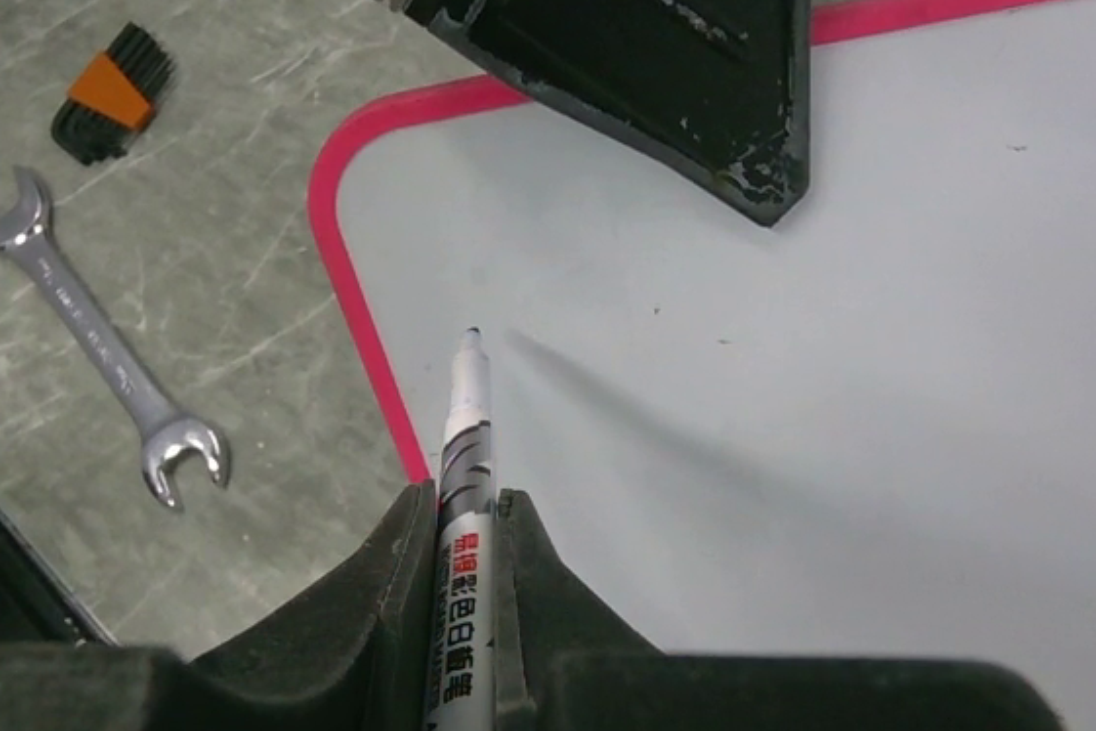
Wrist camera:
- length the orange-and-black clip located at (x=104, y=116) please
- Around 7.6 cm, longest side.
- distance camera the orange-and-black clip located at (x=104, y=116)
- Looks like 45.2 cm.
